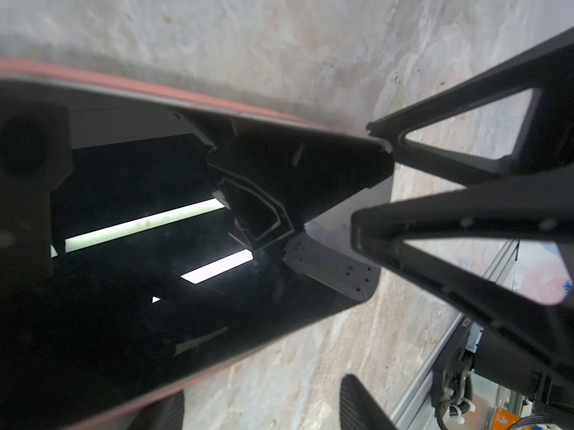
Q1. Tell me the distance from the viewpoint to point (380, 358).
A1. 211 millimeters

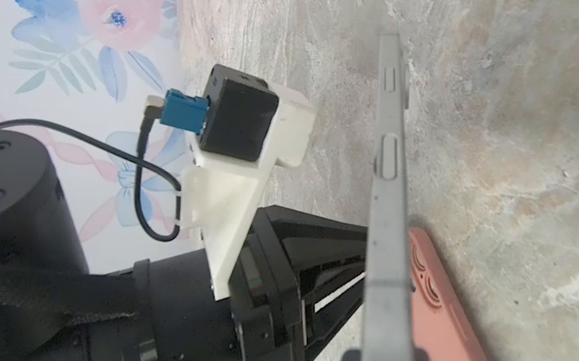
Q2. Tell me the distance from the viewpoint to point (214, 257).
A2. 215 millimeters

